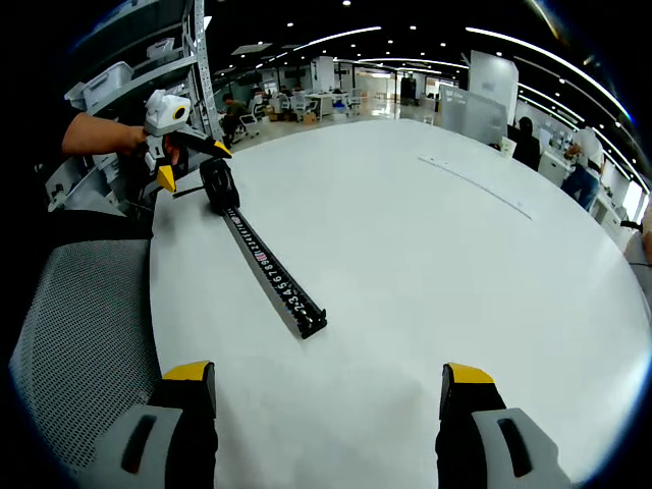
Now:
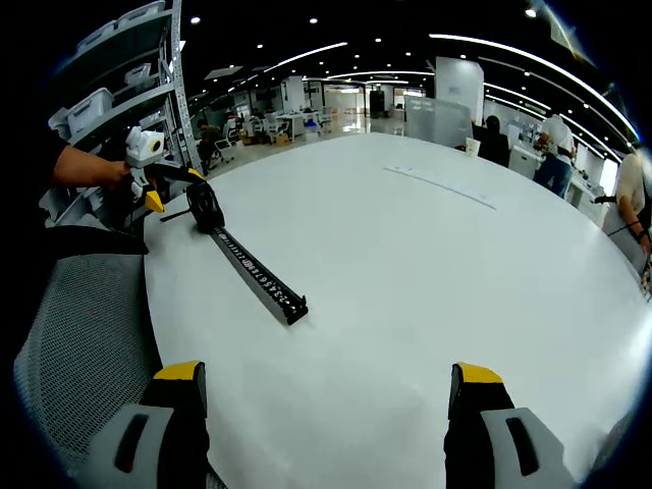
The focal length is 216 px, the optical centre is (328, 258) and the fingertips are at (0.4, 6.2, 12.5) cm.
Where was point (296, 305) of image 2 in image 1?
[313, 317]
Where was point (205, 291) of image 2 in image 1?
[211, 282]
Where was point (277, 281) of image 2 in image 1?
[293, 283]
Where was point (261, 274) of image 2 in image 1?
[275, 272]
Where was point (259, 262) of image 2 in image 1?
[274, 256]
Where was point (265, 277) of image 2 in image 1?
[279, 276]
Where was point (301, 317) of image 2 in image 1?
[317, 330]
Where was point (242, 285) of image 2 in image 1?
[252, 280]
